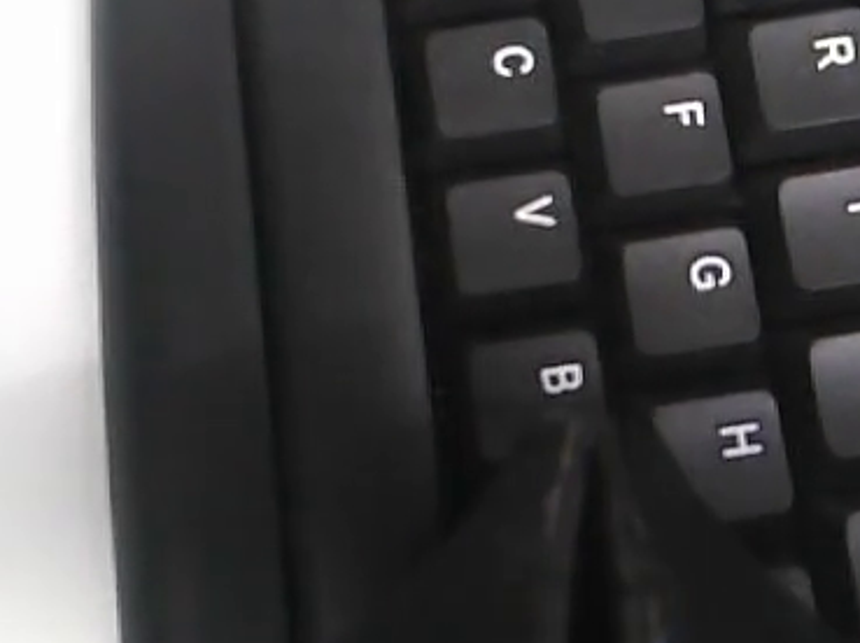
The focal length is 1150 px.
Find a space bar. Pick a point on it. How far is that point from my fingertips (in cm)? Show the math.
Where the fingertips would meet: pixel (591, 561), depth ≈ 12.0 cm
Space bar: pixel (353, 408), depth ≈ 12.8 cm
Forward = object depth - fingertip depth = 12.8 - 12.0 = 0.8 cm
Right of the fingertips ≈ -2.6 cm
Down from the fingertips ≈ -1.5 cm
Total distance = √(forward² + right² + down²) = √(0.8² + (-2.6)² + (-1.5)²) = 3.1 cm
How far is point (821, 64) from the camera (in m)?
0.134
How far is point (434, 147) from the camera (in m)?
0.133
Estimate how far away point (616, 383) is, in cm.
12.8
